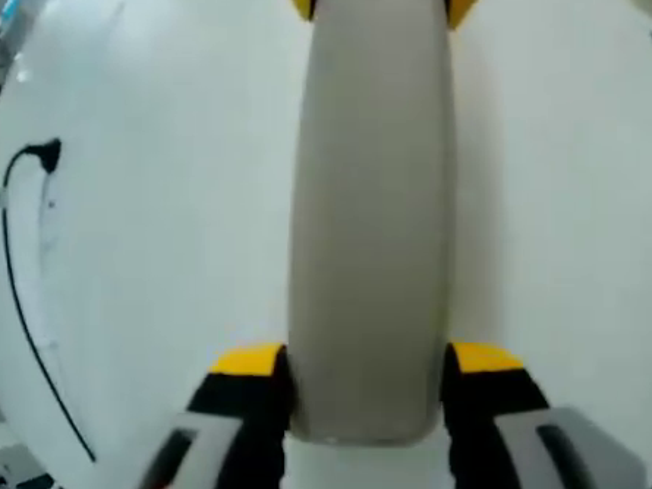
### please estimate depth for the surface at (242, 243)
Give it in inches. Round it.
Its depth is about 6 inches.

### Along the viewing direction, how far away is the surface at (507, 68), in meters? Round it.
Approximately 0.14 meters.

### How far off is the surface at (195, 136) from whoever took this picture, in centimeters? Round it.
About 18 centimeters.

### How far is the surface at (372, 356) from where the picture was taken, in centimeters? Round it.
I'd estimate 9 centimeters.

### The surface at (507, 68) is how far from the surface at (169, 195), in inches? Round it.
Straight line: 9 inches.

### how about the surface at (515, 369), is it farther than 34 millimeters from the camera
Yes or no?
Yes

